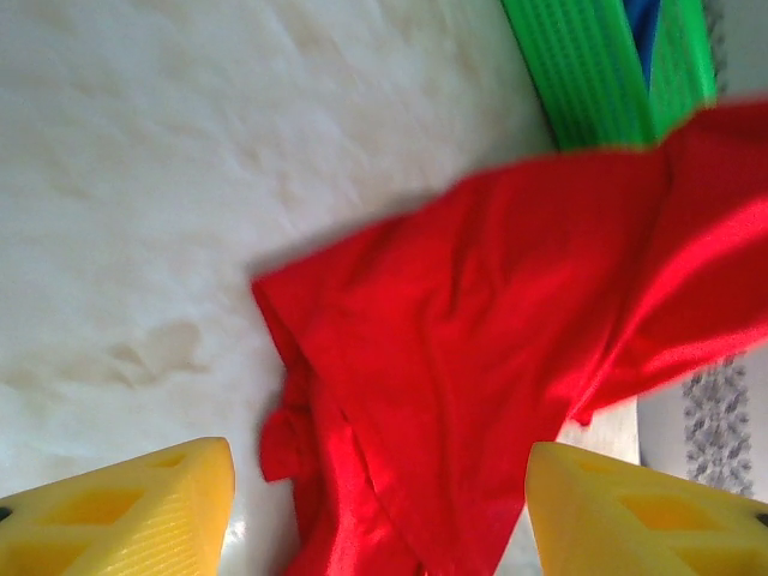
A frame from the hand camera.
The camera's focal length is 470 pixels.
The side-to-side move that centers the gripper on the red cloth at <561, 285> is 11 cm to the right.
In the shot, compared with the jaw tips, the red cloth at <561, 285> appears higher.
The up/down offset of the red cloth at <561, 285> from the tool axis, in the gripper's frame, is 5 cm down.
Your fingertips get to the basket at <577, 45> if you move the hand 16 cm to the right, 9 cm up and 37 cm forward.
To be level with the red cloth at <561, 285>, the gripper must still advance 18 cm.
